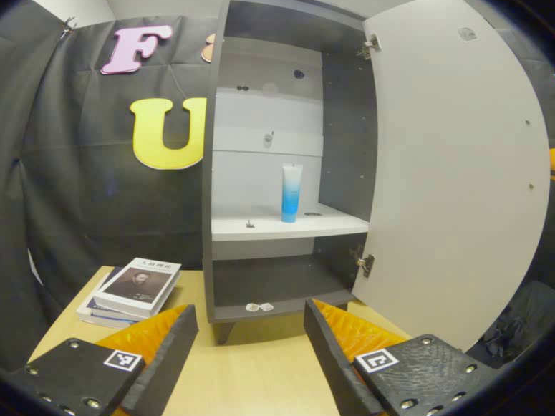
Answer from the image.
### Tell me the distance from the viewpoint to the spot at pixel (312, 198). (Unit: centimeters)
75.5 cm

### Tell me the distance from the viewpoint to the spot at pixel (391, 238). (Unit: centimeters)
42.5 cm

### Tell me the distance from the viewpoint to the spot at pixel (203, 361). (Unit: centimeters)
42.0 cm

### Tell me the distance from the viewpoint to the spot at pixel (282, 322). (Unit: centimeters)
63.5 cm

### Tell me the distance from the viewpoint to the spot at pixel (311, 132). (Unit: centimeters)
70.8 cm

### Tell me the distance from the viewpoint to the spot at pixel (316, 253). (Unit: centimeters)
77.5 cm

